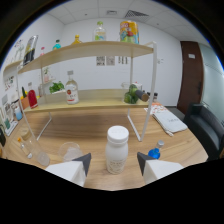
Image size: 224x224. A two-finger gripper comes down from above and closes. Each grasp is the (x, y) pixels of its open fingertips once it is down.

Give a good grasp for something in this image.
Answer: [[151, 146], [163, 152]]

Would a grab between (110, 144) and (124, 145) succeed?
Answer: No

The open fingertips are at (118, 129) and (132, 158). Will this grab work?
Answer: Yes

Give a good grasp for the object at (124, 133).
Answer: [[101, 143], [132, 145]]

